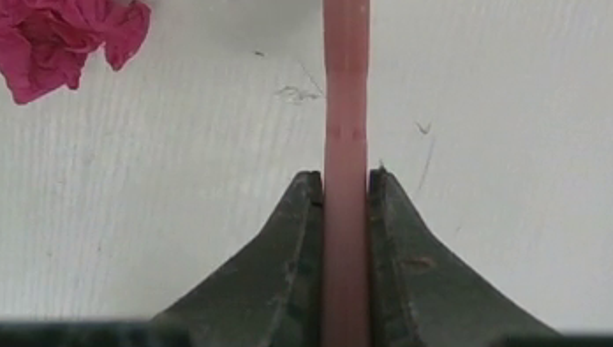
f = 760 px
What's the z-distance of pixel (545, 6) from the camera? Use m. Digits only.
0.320

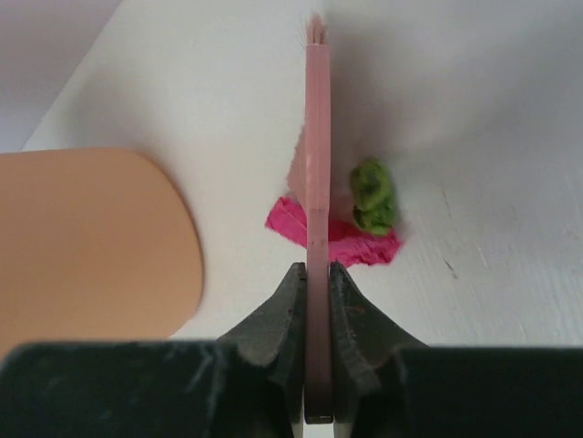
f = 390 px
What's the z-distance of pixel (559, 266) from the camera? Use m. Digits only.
0.178

